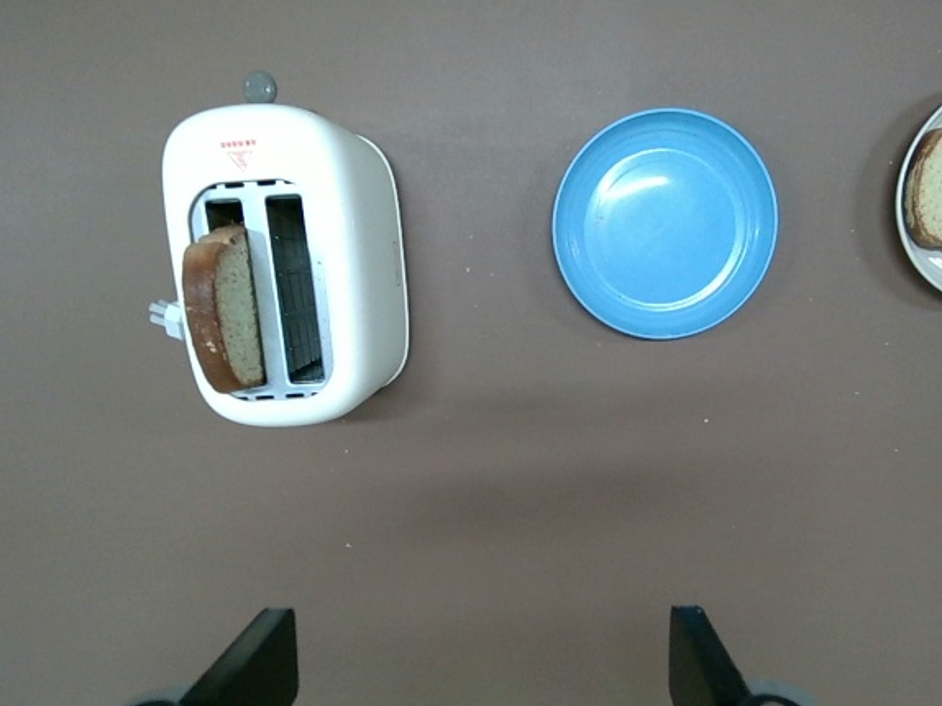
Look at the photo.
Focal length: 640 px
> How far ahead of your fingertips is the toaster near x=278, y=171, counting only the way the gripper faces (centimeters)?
27.1 centimeters.
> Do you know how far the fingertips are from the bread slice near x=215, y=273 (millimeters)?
315 millimeters.
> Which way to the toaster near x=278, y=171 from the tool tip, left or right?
Left.
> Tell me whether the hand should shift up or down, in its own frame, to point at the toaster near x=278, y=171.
Up.
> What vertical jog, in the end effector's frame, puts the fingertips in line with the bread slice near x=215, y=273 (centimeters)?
Up: 10.8 centimeters.
